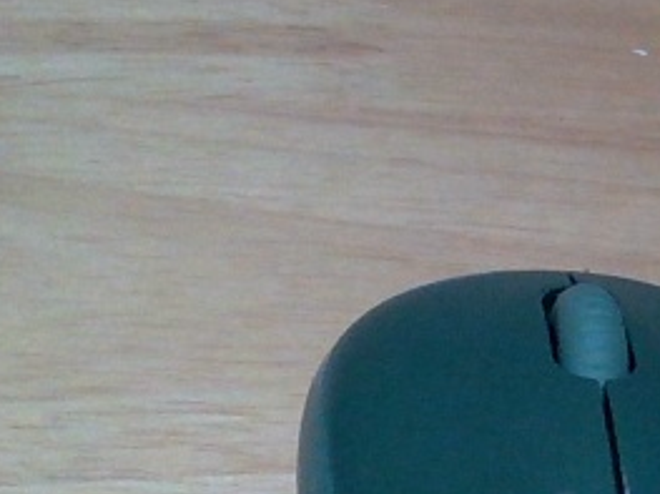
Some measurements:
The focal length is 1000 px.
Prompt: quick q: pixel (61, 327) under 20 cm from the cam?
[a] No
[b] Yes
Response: [b] Yes

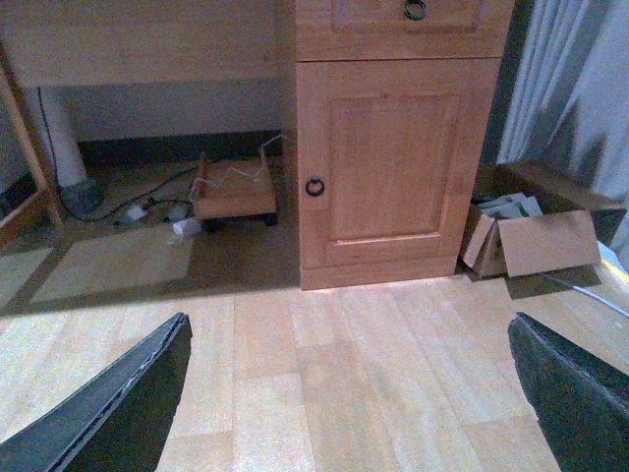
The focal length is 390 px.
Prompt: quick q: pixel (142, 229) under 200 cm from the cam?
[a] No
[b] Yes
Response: [b] Yes

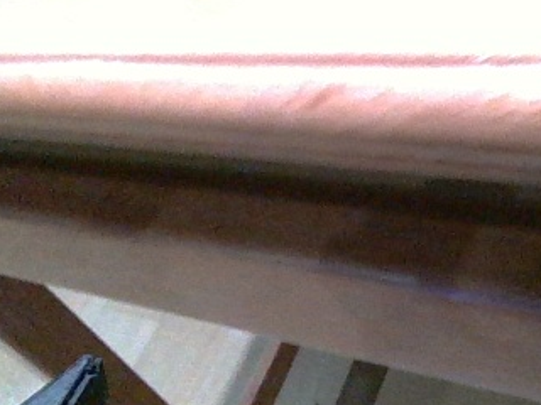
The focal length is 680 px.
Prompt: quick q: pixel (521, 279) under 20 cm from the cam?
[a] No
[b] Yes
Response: [b] Yes

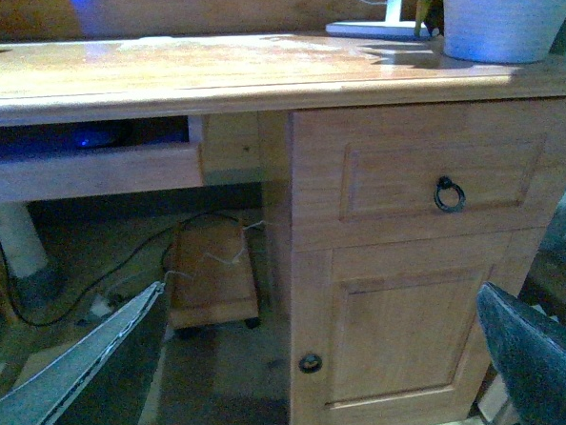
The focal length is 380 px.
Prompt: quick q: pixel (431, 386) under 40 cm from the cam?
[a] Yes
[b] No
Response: [b] No

